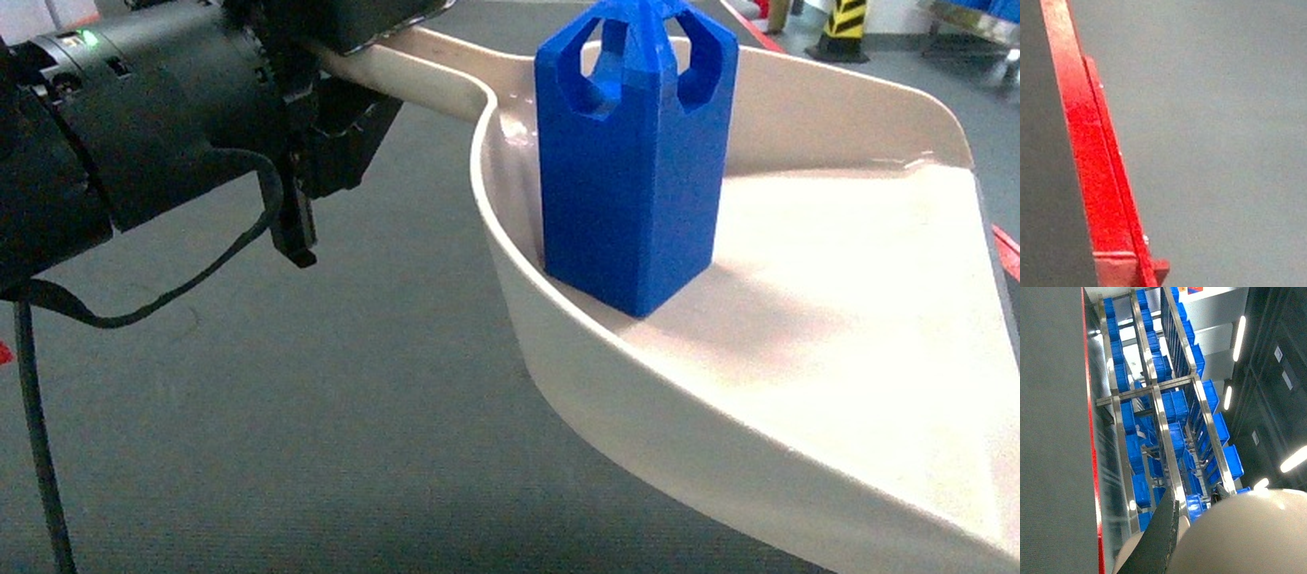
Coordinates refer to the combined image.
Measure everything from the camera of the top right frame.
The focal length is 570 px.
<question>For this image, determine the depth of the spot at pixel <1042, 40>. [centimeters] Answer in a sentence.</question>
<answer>From the viewpoint of this photo, the spot at pixel <1042, 40> is 53.4 centimeters away.</answer>
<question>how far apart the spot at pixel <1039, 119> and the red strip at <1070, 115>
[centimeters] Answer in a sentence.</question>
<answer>The Euclidean distance from the spot at pixel <1039, 119> to the red strip at <1070, 115> measures 2.9 centimeters.</answer>
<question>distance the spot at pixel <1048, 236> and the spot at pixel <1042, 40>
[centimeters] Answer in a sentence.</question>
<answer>A straight line from the spot at pixel <1048, 236> to the spot at pixel <1042, 40> would be 23.8 centimeters long.</answer>
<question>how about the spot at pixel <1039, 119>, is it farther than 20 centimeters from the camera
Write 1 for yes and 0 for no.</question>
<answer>1</answer>
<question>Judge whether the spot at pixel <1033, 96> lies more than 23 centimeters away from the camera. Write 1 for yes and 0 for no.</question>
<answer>1</answer>
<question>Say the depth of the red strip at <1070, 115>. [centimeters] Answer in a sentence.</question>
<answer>Relative to the camera, the red strip at <1070, 115> sits at a depth of 46.5 centimeters.</answer>
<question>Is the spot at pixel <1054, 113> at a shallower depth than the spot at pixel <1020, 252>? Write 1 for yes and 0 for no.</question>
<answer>0</answer>
